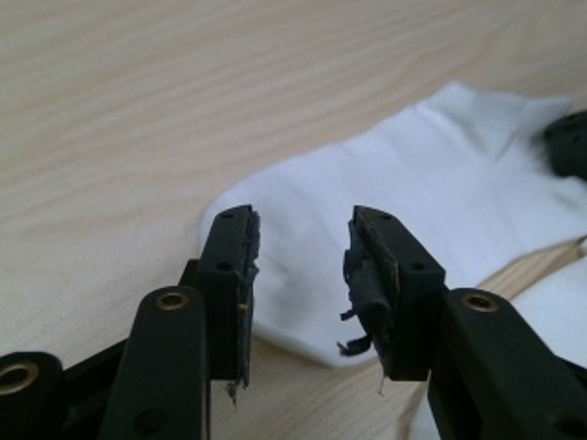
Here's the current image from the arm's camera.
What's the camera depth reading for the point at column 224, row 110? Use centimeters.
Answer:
approx. 17.7 centimeters
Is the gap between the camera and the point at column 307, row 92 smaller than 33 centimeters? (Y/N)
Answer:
Y
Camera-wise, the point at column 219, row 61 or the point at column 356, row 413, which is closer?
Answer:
the point at column 356, row 413
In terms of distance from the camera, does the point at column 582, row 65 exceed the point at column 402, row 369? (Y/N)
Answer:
Y
